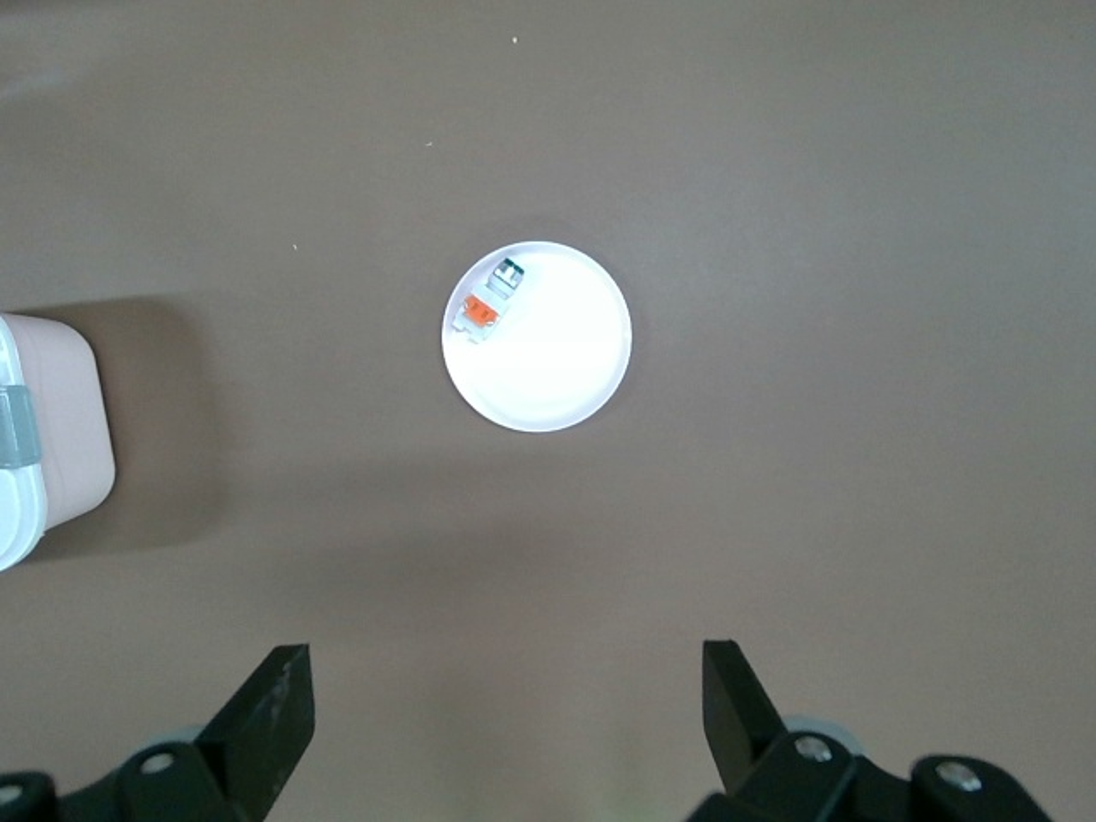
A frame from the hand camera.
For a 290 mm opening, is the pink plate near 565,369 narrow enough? yes
